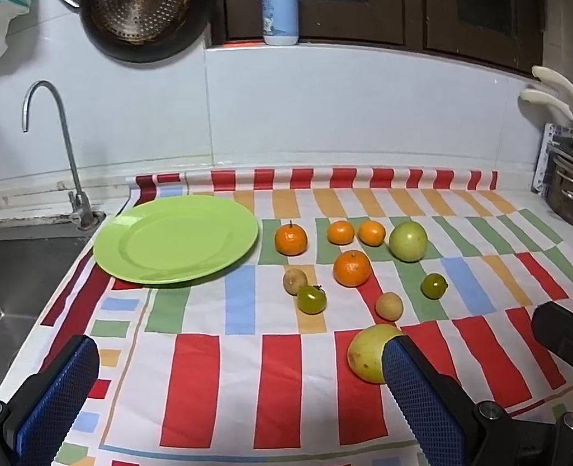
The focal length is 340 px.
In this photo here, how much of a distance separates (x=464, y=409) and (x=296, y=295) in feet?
0.961

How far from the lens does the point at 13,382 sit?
223mm

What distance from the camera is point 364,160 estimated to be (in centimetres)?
61.0

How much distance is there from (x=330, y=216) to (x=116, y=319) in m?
0.335

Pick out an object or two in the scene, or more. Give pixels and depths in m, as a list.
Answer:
- green plate (178, 239): 0.447 m
- pale green apple (408, 241): 0.399 m
- yellow pear (366, 354): 0.250 m

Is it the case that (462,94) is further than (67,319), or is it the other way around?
(462,94)

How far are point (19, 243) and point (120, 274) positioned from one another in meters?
0.309

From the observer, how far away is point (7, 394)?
210 millimetres

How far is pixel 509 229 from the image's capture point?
0.500 meters

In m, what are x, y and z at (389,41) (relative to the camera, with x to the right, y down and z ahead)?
(0.208, -0.363, 0.567)

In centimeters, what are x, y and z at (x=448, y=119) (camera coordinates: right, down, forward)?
(31.8, -21.6, 58.6)

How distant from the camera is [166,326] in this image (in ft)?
1.016

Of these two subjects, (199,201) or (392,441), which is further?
(199,201)

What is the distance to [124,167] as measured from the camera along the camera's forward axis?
571 mm

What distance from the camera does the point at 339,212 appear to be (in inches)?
20.76

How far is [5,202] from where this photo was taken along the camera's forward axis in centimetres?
54.9

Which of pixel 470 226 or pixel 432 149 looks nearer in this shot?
pixel 470 226

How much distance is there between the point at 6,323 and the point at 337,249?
27.20 inches
